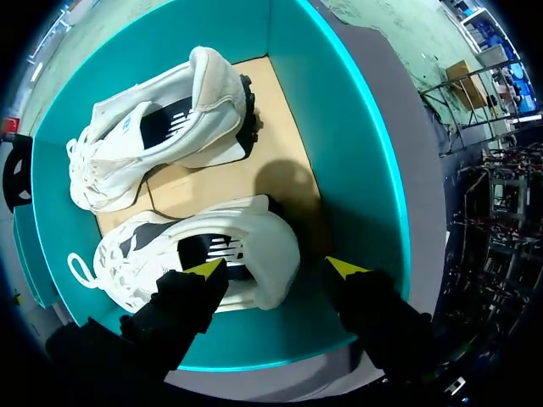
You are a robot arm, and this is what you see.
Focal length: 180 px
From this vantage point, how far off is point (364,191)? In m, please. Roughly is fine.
The depth is 0.11 meters.
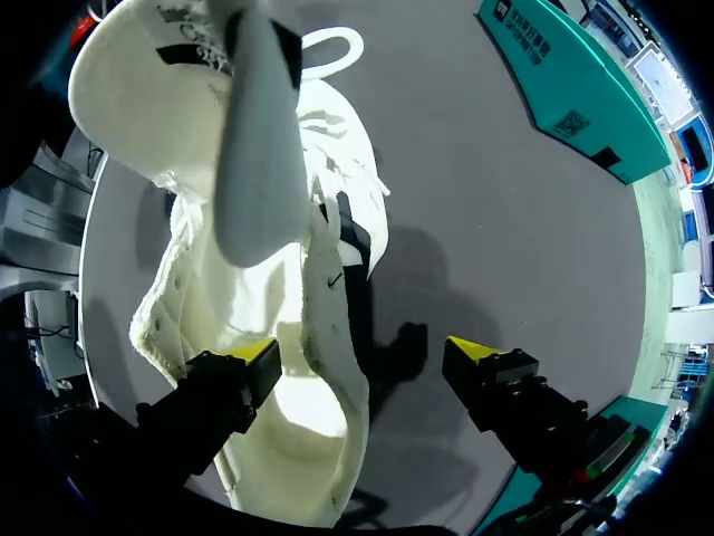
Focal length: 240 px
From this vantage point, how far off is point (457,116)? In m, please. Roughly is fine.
The depth is 0.20 meters.
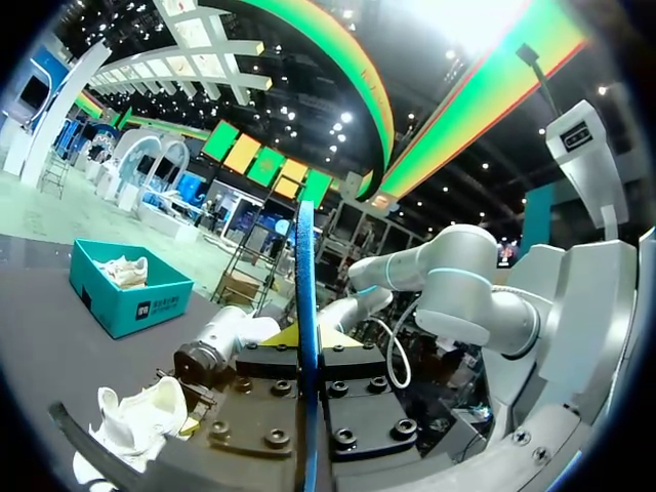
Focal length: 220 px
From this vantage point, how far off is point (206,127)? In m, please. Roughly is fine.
The depth is 6.59 meters.
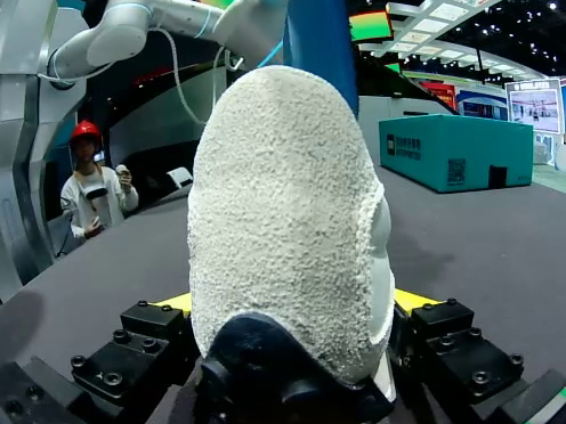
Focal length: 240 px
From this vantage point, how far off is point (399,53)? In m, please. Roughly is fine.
The depth is 5.08 meters.
